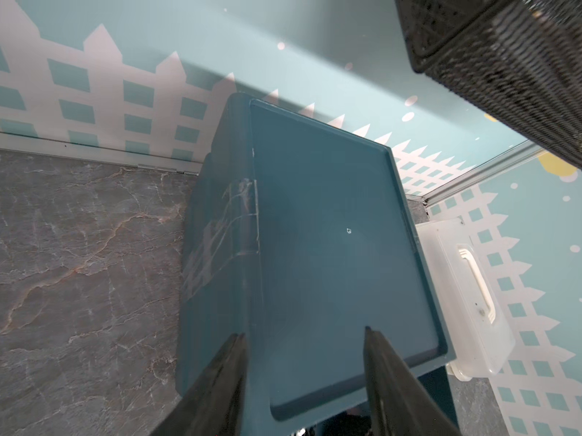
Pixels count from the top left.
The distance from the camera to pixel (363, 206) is 21.6 cm.
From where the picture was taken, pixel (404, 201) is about 24.7 cm away.
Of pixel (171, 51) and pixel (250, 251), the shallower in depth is pixel (250, 251).
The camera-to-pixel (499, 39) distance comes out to 10.1 cm.
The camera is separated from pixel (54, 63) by 25.1 cm.
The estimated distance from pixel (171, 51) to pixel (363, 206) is 24.8 cm.
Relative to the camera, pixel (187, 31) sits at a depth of 24.4 cm.
